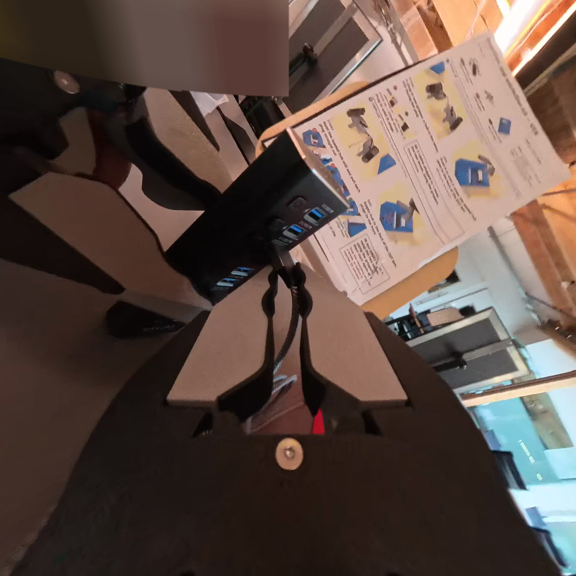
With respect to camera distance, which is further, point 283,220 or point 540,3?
point 540,3

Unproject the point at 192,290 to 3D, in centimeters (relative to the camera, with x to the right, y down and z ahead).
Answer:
(-4.7, 0.1, 11.8)

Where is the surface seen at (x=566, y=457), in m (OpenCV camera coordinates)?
(5.642, 3.421, 4.890)

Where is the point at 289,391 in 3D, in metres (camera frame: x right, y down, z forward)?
(0.002, 0.130, 0.304)

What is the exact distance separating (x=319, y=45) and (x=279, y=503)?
3.230 ft

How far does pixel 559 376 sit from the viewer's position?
4463 millimetres

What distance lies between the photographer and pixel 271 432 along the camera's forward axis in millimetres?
251

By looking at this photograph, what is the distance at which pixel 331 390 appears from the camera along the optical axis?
6.7 cm

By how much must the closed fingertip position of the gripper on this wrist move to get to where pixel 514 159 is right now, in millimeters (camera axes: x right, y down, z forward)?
(381, -202, 254)

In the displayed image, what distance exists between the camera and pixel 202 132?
0.399 ft

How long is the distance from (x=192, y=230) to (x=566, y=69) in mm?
4702

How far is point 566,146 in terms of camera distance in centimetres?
338.3

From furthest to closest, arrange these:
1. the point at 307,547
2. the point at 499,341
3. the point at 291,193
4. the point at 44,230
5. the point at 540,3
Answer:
the point at 540,3, the point at 499,341, the point at 291,193, the point at 44,230, the point at 307,547

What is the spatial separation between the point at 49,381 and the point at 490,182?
587 mm

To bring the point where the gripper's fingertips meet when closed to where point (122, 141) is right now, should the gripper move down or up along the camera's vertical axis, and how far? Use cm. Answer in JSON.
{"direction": "up", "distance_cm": 5.4}

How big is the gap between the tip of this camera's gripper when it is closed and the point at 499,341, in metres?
0.91

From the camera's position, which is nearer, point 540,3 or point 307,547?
point 307,547

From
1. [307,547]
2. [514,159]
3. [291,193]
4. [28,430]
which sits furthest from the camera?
[514,159]

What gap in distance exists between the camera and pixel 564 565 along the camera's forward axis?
239.4cm

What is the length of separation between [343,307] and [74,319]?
168mm

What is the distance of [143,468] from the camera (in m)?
0.05

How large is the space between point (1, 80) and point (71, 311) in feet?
0.43

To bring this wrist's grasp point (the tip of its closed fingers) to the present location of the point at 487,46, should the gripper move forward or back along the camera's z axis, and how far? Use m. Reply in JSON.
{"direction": "forward", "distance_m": 0.249}

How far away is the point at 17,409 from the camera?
119mm

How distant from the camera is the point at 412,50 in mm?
4146

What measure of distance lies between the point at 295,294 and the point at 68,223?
92 mm
